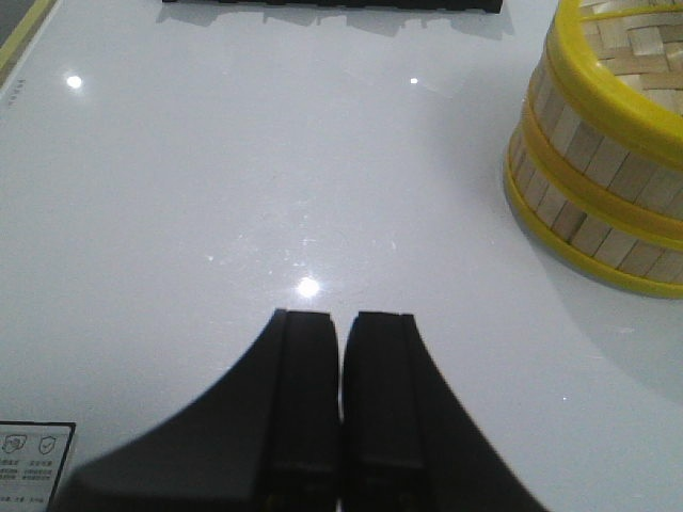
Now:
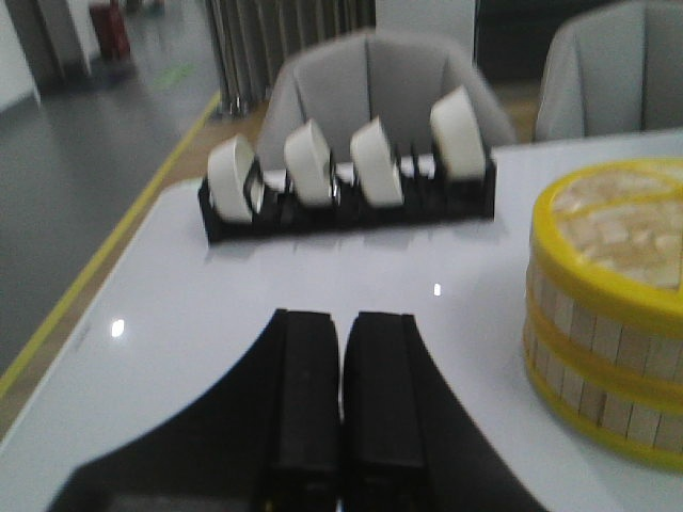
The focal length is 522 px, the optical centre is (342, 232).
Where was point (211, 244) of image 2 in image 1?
[165, 1]
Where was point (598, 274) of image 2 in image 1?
[619, 90]
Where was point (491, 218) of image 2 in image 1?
[497, 8]
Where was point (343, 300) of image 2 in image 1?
[318, 87]
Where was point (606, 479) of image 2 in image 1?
[562, 291]
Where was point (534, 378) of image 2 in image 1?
[511, 190]
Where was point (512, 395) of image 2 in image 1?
[486, 205]
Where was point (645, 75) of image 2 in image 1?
out of view
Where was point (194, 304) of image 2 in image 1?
[148, 73]
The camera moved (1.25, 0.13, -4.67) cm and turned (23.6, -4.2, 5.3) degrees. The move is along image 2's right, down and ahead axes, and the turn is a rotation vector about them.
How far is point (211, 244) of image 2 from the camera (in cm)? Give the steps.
Same point in image 1: (165, 1)
Lens distortion: small
Corrected for the turn = (165, 1) rotated by (-23.6, 4.2, -5.3) degrees = (210, 245)
Shift in x = 210 - 211 = -1 px, too small to triangulate
Estimated depth ~ 73.9 cm
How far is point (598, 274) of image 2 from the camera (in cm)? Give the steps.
Same point in image 1: (619, 90)
Lens distortion: small
Corrected for the turn = (619, 90) rotated by (-23.6, 4.2, -5.3) degrees = (655, 280)
Shift in x = 655 - 598 = 57 px
Pixels from centre = 655 - 342 = 313 px
Depth = (focal length * move right - pixels from centre * move ahead) / shift = (522 * 1.25 - 313 * (-4.67)) / 57 = (652.5 - (-1461.71)) / 57 = 2114.21 / 57 = 37.1 cm
